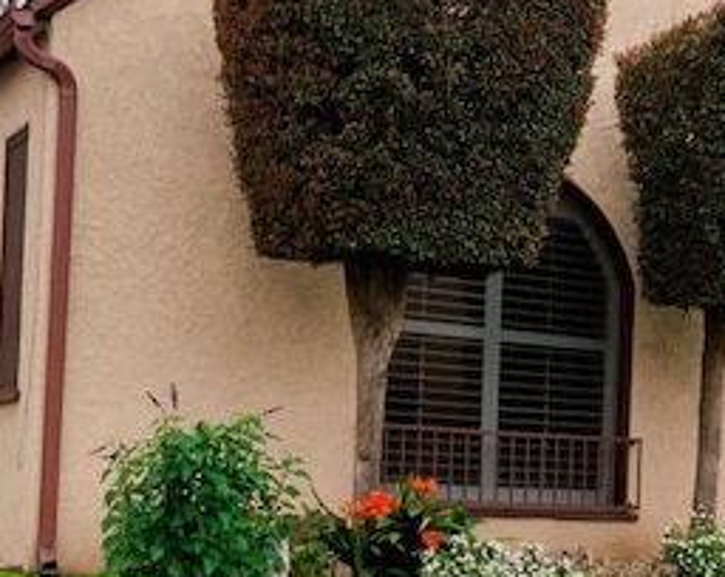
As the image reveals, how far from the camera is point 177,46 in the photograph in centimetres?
1240

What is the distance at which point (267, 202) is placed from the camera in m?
11.6

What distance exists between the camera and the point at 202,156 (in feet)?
40.7

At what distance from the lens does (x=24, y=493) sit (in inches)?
475

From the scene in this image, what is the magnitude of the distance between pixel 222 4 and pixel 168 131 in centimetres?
105

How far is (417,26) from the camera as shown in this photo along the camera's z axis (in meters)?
11.0

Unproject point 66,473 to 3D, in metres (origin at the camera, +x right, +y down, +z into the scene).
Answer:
(-1.89, 1.18, 11.88)

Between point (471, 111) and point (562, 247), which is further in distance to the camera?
point (562, 247)

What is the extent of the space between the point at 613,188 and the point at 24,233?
4516mm

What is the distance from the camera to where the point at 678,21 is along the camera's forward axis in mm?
14391

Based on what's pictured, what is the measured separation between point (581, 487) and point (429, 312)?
6.05ft

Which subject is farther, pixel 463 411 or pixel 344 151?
pixel 463 411

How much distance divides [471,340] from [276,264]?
1.89 meters

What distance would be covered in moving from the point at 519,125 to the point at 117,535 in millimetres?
3500

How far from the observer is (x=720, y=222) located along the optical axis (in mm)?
12690

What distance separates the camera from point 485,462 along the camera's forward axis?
1368 cm

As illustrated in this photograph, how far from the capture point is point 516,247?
38.0 feet

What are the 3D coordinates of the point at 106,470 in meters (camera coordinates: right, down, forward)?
(-1.64, 1.16, 11.87)

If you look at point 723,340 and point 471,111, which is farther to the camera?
point 723,340

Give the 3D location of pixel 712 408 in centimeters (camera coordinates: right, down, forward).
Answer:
(255, 88, 1345)

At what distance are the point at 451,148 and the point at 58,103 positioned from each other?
263cm
